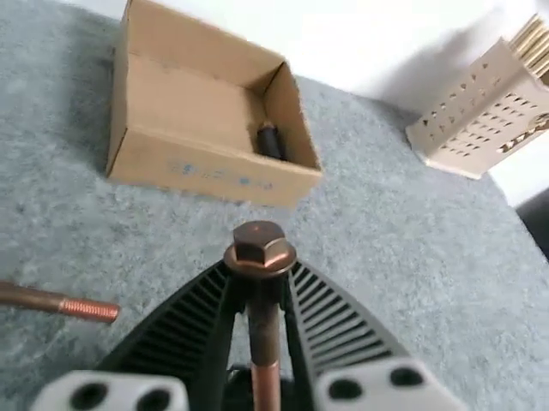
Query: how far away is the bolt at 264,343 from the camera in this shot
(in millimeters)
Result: Approximately 124mm.
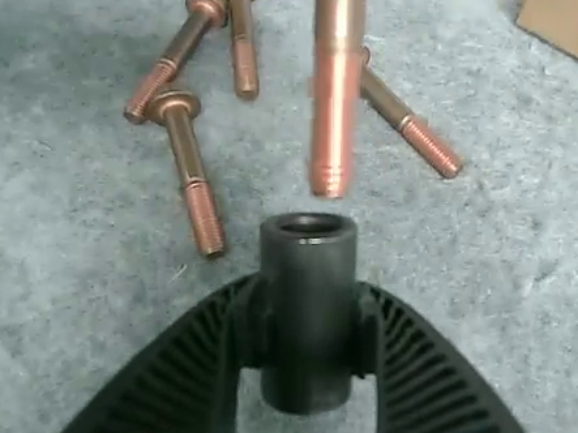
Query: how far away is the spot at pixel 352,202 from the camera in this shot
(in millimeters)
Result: Approximately 221mm.
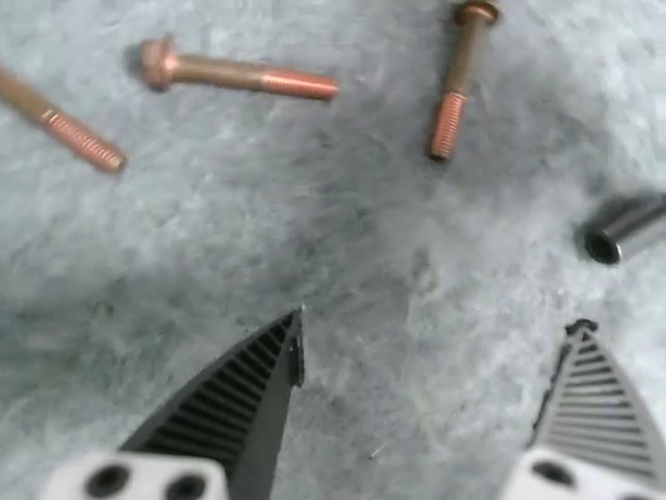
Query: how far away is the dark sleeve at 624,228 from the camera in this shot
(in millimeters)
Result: Approximately 193mm.
